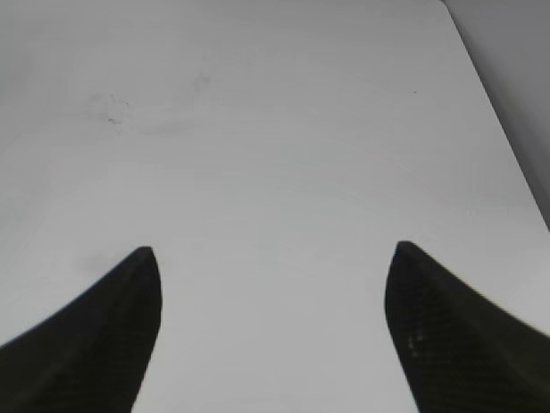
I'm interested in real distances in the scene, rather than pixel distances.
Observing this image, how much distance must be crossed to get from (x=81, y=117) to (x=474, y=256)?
381 mm

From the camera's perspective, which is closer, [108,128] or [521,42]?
[108,128]

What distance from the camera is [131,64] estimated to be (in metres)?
0.476

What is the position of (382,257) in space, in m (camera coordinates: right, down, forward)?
(0.089, 0.041, 0.362)

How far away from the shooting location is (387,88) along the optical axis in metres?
0.483

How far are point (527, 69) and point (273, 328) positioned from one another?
1.297ft

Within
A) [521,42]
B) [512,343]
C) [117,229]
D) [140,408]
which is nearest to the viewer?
[512,343]

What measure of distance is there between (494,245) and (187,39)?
1.283 ft

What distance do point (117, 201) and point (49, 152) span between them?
3.41 inches

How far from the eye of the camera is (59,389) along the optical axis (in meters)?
0.067

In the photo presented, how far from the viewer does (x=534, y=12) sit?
458 mm

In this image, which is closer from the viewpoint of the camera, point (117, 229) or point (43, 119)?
point (117, 229)

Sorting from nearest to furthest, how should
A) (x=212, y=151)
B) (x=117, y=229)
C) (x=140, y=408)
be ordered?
(x=140, y=408), (x=117, y=229), (x=212, y=151)

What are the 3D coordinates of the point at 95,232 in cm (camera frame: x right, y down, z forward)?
(-14.4, 2.1, 35.6)

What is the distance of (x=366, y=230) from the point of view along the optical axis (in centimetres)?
37.5

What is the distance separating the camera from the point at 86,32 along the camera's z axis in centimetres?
50.3

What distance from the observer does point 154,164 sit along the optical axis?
1.312 feet

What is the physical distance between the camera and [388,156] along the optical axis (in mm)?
424

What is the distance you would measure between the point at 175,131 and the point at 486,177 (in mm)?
302

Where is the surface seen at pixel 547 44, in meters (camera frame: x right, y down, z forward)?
(0.281, -0.167, 0.444)

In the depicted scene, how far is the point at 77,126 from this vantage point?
1.377ft

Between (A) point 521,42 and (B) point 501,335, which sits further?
(A) point 521,42

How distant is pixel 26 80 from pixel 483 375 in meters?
0.501
